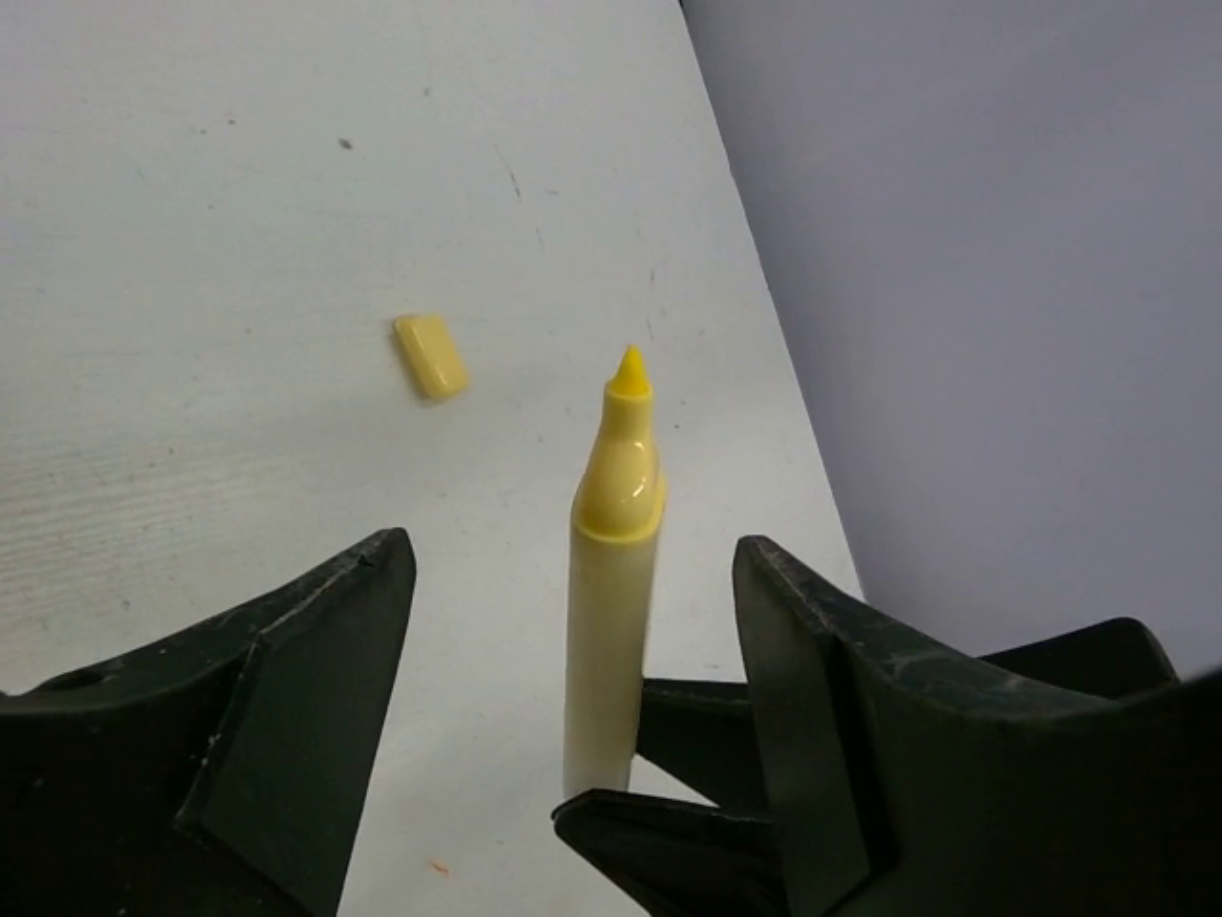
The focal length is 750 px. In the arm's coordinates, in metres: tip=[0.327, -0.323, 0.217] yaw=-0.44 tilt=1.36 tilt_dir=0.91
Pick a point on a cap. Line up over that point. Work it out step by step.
Cap: at (432, 356)
Going straight down, the gripper lands at: (198, 645)
Offset right in the picture: about 0.071 m
Offset up in the picture: about 0.143 m
Picture right, in the arm's axes = (cos(yaw), sin(yaw)) = (cos(-0.44), sin(-0.44)) = (0.905, -0.426)
Picture up, in the arm's axes = (-sin(yaw), cos(yaw)) = (0.426, 0.905)
Move = offset right * picture right + offset up * picture up = 0.071 * (0.905, -0.426) + 0.143 * (0.426, 0.905) = (0.125, 0.099) m
Target = tip + move = (0.327, -0.323) + (0.125, 0.099) = (0.452, -0.224) m
Length of the move = sqrt(0.125^2 + 0.099^2) = 0.159 m
Lined up already (within 0.02 m)? 0.159 >= 0.02, so no
